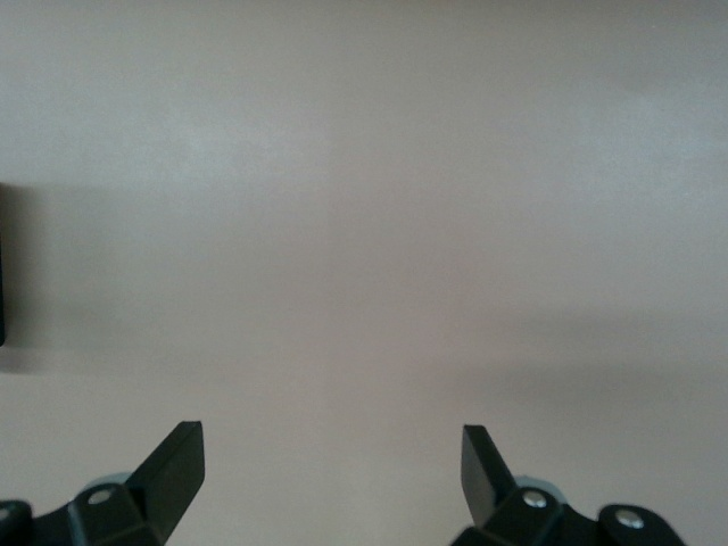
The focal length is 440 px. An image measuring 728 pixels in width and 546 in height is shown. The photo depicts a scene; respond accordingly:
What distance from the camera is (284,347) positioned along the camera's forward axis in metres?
0.57

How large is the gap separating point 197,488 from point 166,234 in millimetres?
471

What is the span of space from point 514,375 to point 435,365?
10.2 centimetres

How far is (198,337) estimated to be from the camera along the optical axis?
57.4cm

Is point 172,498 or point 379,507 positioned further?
point 379,507

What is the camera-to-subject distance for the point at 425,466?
1.909 feet

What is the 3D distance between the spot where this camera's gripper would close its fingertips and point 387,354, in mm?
403

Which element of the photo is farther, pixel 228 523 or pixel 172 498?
pixel 228 523

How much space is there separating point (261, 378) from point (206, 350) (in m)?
0.08

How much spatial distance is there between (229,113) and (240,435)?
416 mm

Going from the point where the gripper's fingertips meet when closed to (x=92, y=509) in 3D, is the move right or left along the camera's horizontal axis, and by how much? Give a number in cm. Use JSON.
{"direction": "left", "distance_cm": 5.3}

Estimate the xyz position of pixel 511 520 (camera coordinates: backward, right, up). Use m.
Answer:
(-0.098, 0.032, -0.055)

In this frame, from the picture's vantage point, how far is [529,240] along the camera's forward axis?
1.750ft

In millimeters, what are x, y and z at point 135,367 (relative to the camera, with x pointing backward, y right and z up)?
(-586, -309, -125)

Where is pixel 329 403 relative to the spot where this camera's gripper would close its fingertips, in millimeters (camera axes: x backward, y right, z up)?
(-413, -38, -109)

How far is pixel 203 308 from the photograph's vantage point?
569mm

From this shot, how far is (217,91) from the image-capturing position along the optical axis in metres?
0.53

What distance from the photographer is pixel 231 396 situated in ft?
1.91

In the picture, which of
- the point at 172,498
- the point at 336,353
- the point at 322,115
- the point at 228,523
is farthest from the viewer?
the point at 228,523

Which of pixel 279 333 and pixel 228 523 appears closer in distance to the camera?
pixel 279 333

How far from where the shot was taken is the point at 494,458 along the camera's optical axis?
123 millimetres

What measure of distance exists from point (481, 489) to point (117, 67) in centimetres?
61.5

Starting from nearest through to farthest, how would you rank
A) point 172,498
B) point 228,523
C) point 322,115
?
1. point 172,498
2. point 322,115
3. point 228,523

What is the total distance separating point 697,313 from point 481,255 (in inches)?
10.80

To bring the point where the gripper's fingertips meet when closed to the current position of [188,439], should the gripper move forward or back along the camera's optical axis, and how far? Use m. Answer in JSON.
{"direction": "back", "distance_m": 0.028}

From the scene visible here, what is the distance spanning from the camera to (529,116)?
513 millimetres

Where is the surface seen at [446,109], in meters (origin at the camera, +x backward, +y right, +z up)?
(-0.517, 0.094, 0.195)
